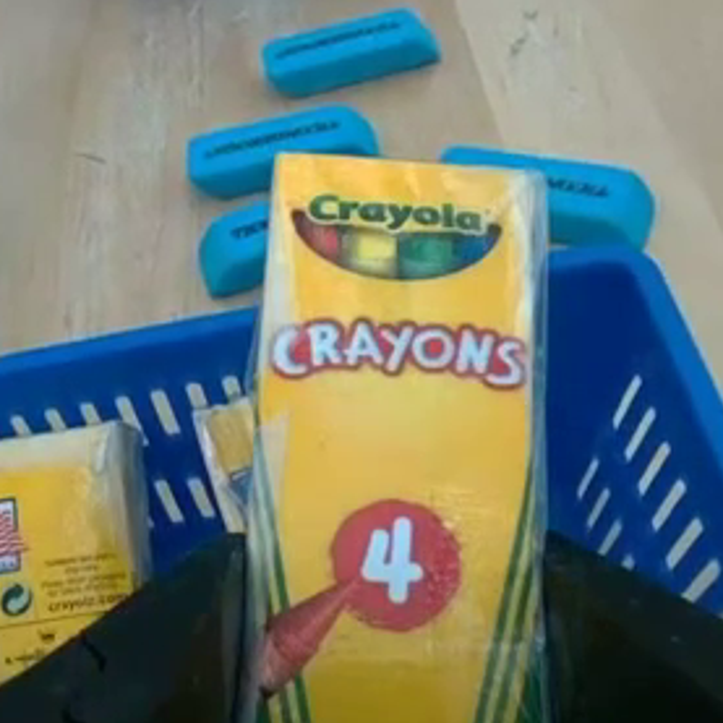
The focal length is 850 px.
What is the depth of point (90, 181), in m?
0.279
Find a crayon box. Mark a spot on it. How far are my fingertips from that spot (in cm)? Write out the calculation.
Where the fingertips would meet: pixel (381, 563), depth ≈ 10.9 cm
Crayon box: pixel (398, 497), depth ≈ 9.7 cm
Forward = object depth - fingertip depth = 9.7 - 10.9 = -1.2 cm
Right of the fingertips ≈ 0.1 cm
Down from the fingertips ≈ -1.0 cm
Straight-line distance = √(forward² + right² + down²) = √((-1.2)² + 0.1² + (-1.0)²) = 1.6 cm
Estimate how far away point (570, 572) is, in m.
0.091
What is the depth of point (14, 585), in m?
0.143
